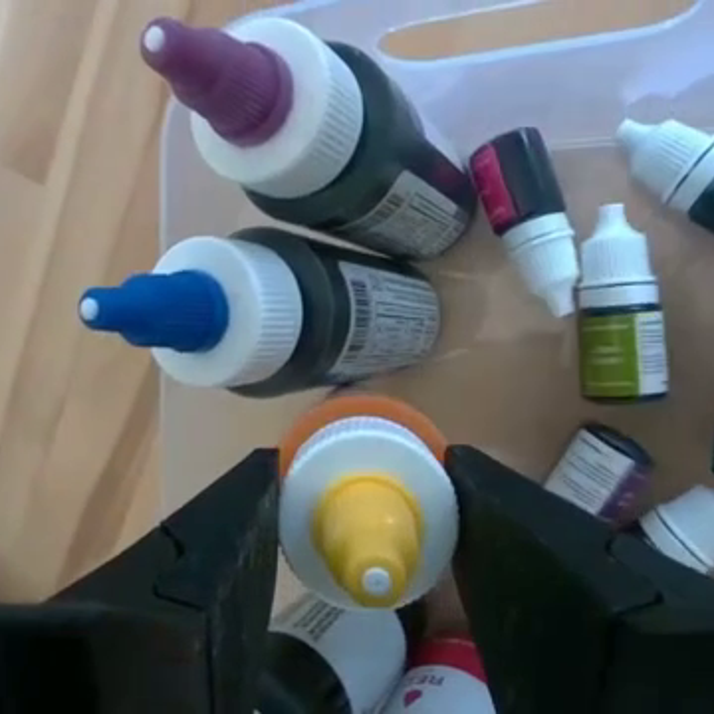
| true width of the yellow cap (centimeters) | 1.4 |
